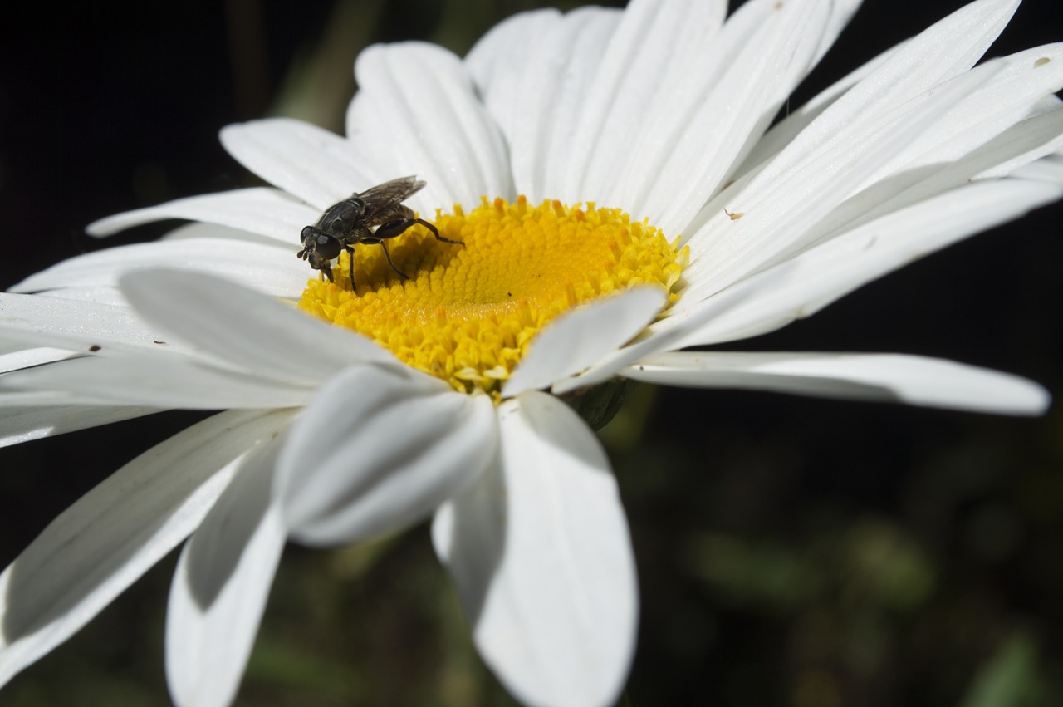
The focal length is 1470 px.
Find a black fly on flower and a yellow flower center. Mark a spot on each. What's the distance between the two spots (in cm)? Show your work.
Black fly on flower: at (361, 225), depth: about 9.1 cm
Yellow flower center: at (490, 283), depth: about 8.9 cm
Gap in the image plane: about 0.9 cm
Depth gap = 9.1 - 8.9 = 0.2 cm
Total distance = sqrt(gap in the image plane^2 + depth gap^2) = sqrt(0.9^2 + 0.2^2) = 0.9 cm
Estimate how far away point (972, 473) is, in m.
0.118
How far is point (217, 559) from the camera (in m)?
0.071
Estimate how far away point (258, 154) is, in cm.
9.8
